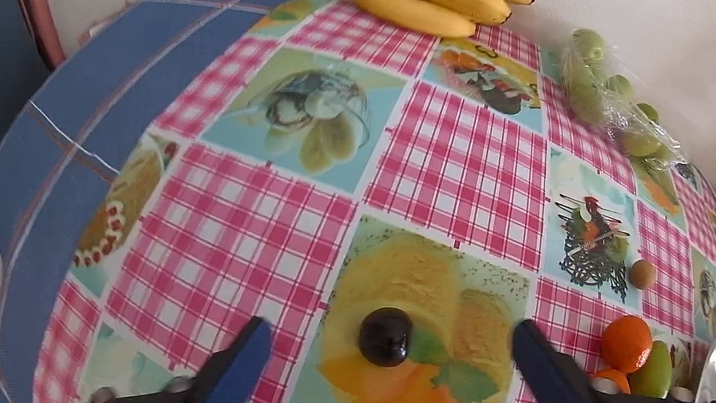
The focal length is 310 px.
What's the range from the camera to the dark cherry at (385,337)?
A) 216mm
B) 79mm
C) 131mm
C)
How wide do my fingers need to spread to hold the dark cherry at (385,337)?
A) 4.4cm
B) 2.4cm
B)
